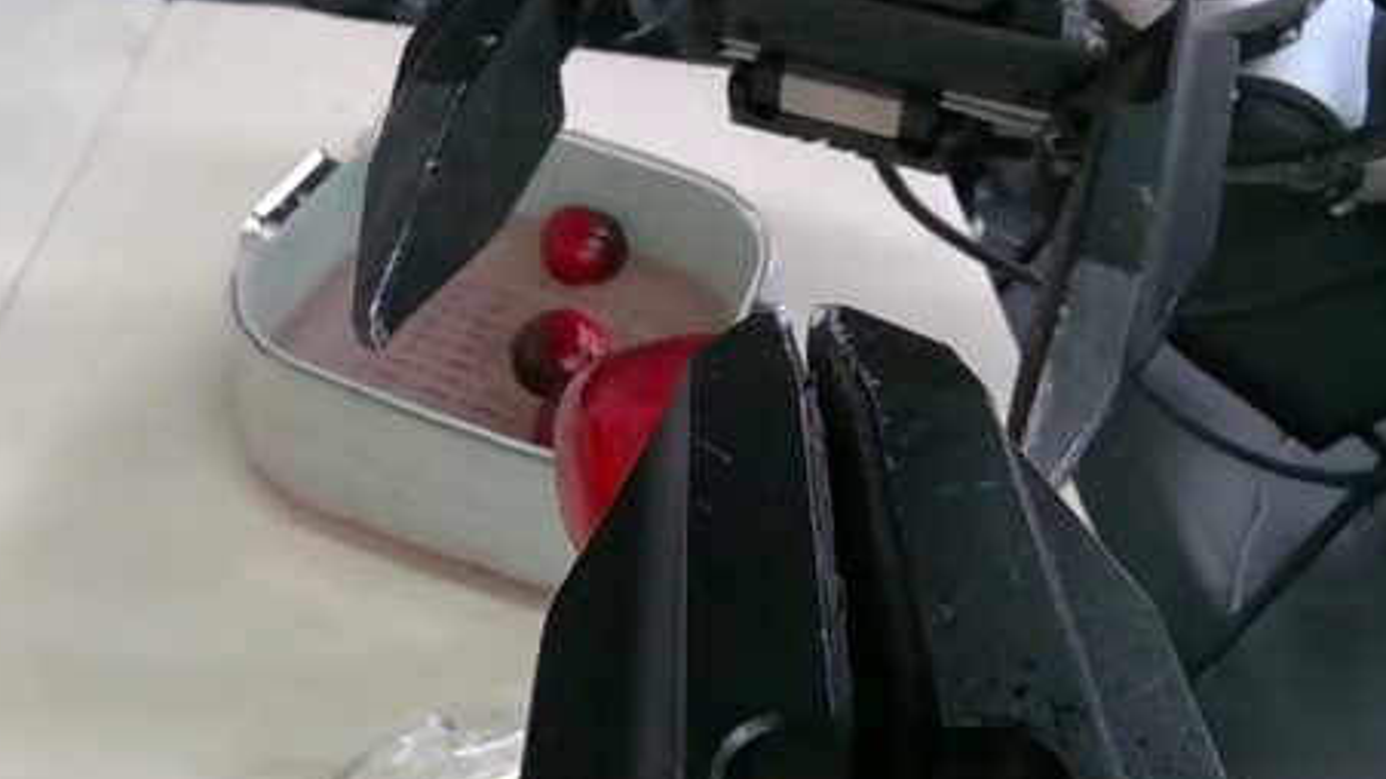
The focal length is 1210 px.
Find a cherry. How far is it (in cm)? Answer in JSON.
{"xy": [587, 246], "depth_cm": 42.9}
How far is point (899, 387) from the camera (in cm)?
7.7
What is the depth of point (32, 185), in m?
0.470
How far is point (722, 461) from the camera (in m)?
0.071
